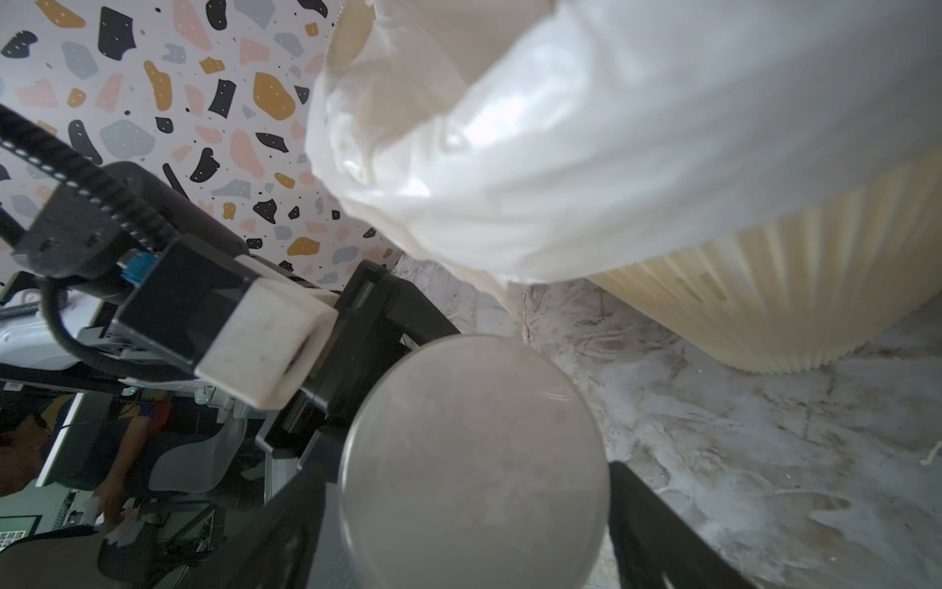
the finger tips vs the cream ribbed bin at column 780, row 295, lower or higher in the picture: Lower.
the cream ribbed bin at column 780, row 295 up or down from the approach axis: Up.
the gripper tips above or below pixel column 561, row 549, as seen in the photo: Above.
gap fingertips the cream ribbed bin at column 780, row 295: 4.2 inches.
